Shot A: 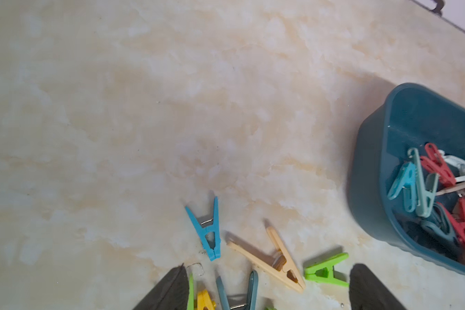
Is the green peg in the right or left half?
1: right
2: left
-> 1
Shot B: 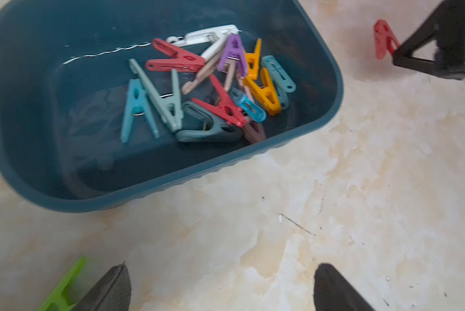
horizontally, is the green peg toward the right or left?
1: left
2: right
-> 1
